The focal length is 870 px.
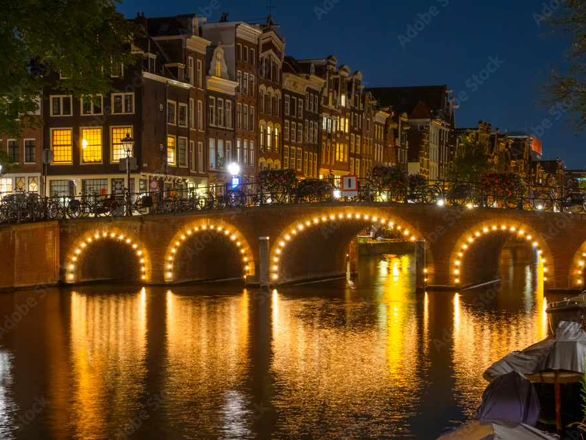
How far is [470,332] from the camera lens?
23.4 meters

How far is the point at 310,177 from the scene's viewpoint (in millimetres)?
63860

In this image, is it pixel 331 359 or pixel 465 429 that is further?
pixel 331 359

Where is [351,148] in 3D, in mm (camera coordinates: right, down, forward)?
(4785, -5929, 72115)

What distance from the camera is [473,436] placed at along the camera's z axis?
7.69 metres

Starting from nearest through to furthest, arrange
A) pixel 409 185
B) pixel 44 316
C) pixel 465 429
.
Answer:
pixel 465 429 → pixel 44 316 → pixel 409 185

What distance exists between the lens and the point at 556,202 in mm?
32601

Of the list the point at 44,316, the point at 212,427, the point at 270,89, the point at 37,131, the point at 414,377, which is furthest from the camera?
the point at 270,89

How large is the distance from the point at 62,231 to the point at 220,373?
20914 millimetres

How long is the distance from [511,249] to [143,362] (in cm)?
5901

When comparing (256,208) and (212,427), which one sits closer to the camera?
(212,427)

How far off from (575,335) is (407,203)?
22.2 metres

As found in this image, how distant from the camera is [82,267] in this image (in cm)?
3757

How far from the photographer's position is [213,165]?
52.6 m

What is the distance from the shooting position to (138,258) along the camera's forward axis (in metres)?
38.7

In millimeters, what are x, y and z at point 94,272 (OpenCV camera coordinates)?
(-8738, 2322, 38382)

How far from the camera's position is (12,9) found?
63.3 ft

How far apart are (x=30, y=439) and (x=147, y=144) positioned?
35004 millimetres

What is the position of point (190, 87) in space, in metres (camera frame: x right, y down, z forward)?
(-5.86, -7.59, 50.01)

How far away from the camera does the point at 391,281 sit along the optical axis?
39.6 metres

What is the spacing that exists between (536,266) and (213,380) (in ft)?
122

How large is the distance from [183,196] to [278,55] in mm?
15690
